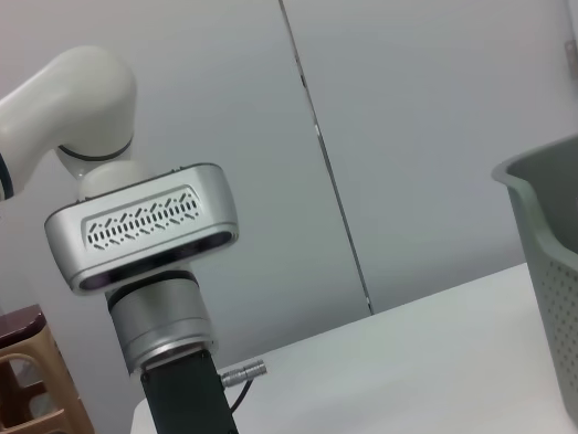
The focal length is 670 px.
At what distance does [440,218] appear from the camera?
0.803 metres

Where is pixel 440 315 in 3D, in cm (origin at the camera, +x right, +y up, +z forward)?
(15.9, -10.4, 70.4)

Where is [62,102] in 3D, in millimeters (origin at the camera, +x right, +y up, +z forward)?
(-151, 76, 449)

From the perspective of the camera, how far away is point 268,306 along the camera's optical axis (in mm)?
825

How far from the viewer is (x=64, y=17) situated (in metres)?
0.714

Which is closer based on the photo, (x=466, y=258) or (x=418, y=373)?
(x=418, y=373)

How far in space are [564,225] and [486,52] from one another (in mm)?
318

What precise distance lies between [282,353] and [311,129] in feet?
0.836

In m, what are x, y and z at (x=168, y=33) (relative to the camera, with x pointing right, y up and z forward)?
(-0.129, 0.196, 0.724)

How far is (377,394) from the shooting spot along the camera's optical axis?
59.7 cm

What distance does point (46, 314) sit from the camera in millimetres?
818

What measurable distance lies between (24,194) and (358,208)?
1.271ft

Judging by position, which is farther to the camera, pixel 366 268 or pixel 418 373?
pixel 366 268

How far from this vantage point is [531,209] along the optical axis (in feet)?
1.321

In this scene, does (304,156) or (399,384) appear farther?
(304,156)

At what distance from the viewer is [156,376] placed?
0.419 meters

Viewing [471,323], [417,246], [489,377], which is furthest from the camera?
[417,246]

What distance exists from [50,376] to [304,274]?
1.446 meters

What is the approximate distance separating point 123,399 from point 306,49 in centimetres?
49.2

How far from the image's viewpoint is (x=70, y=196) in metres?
0.774

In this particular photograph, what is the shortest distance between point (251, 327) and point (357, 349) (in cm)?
18.5

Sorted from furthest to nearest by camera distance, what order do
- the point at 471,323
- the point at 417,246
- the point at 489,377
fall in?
1. the point at 417,246
2. the point at 471,323
3. the point at 489,377

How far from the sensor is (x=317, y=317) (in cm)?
83.1
